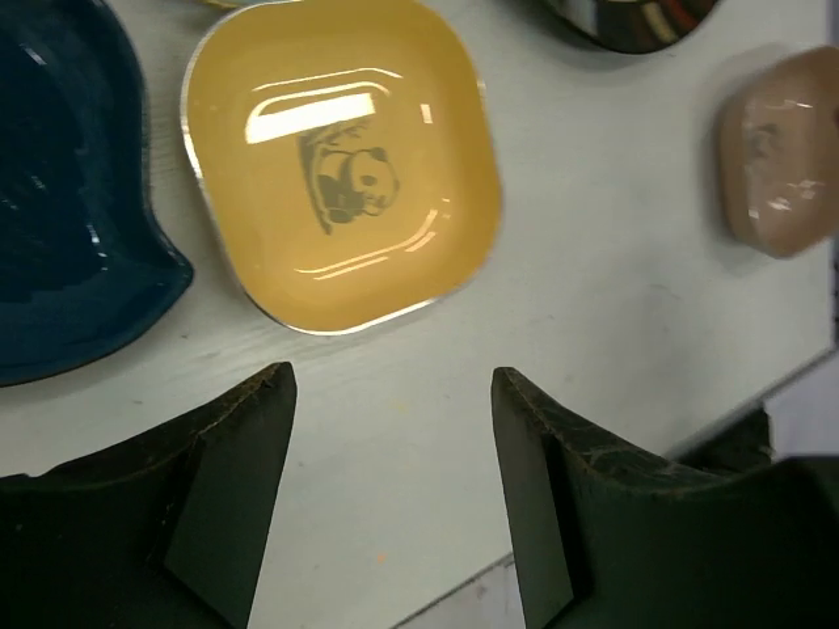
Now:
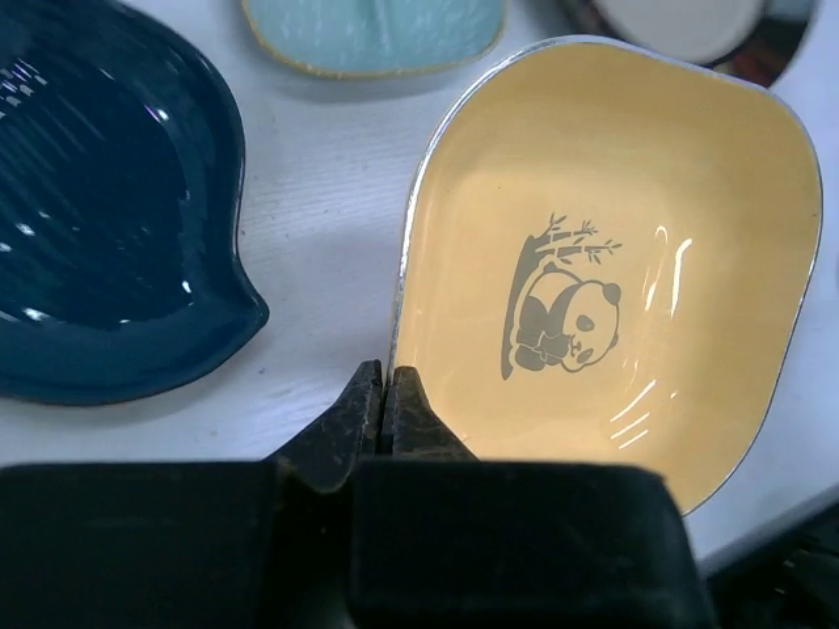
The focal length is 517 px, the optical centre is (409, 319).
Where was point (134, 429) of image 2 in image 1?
[55, 401]
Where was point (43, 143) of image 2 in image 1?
out of view
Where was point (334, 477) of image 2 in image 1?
on the gripper
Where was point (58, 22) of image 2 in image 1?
out of view
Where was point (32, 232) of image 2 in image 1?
out of view
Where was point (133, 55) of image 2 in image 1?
out of view
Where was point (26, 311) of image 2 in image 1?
out of view
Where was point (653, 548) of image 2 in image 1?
on the gripper
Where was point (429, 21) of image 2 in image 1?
out of view
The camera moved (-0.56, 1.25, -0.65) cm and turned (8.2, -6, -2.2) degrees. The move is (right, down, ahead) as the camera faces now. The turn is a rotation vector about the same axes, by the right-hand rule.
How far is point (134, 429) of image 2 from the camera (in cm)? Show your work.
Same point in image 1: (55, 401)
Lens distortion: small
Corrected for the turn = (55, 401) rotated by (-8.2, 6, 2.2) degrees = (116, 459)
Shift in y = 459 − 429 = 30 px
Pixels from centre = 459 − 319 = 140 px
Depth = (focal length × move down − pixels from centre × move ahead) ÷ shift = (517 × 1.25 − 140 × (-0.65)) ÷ 30 = (646.25 − (-91)) ÷ 30 = 737.25 ÷ 30 = 24.6 cm
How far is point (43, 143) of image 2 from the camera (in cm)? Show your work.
Same point in image 1: out of view, so can't triangulate
Depth by eye ≈ 22.3 cm
